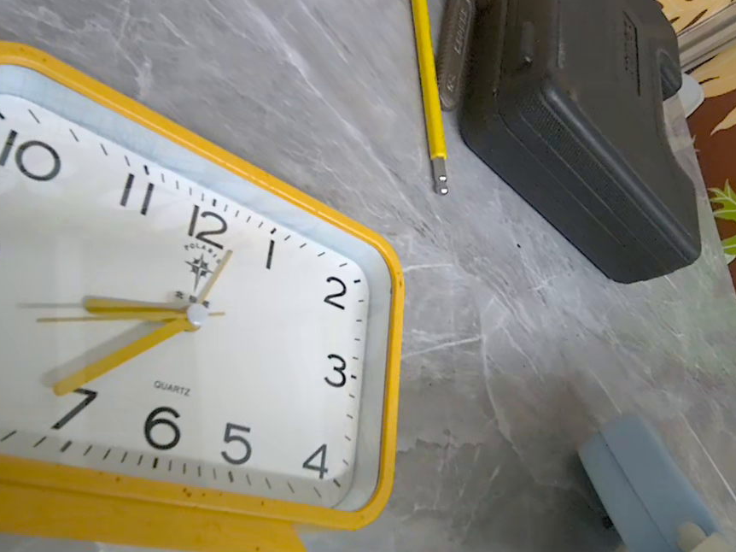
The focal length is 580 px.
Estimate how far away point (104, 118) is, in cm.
16.0
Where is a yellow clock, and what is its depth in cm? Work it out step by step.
Pixel: (103, 347)
Endpoints: (36, 535), (231, 155)
Size in the image = sqrt((231 - 36)^2 + (535 - 155)^2) = 427 px
Actual size: about 10.7 cm
Distance = focal length * actual size / size in the image = 580 * 10.7 / 427 = 14.5 cm
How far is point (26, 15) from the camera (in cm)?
18.9
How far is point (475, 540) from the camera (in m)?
0.26
